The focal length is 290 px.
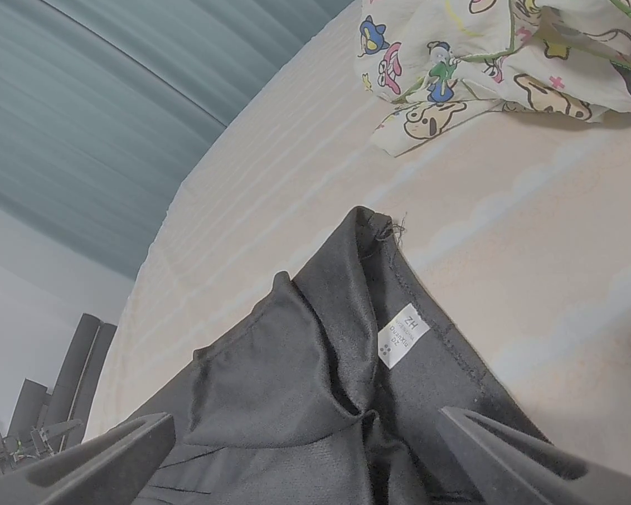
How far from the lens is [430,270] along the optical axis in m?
0.16

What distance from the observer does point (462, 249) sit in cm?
15.1

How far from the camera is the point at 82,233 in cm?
185.1

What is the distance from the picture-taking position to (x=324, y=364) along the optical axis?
151 mm

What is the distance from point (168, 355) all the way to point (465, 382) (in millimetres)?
387

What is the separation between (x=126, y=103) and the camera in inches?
51.80

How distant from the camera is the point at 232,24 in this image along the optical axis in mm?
1138

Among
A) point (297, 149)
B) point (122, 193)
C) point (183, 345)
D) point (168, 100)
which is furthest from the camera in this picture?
point (122, 193)

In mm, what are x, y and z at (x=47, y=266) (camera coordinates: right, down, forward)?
(-2115, 77, 1735)

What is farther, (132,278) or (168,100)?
(132,278)

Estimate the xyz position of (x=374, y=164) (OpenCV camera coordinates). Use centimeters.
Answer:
(5.3, -7.8, 25.1)

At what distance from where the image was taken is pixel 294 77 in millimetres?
747

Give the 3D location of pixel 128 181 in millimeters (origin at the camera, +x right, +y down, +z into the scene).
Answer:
(-1212, -478, 1650)

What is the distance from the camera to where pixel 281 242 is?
0.30m

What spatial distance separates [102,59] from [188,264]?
58.47 inches

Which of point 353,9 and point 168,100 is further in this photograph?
point 168,100

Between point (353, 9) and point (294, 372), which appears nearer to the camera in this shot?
point (294, 372)

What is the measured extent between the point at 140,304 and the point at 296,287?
2.202ft

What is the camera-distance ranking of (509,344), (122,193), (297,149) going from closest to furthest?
(509,344)
(297,149)
(122,193)

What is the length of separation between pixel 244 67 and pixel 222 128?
1.174ft

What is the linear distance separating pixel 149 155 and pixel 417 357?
1882 mm

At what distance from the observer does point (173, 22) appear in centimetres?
107.9

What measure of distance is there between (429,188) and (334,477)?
0.18m
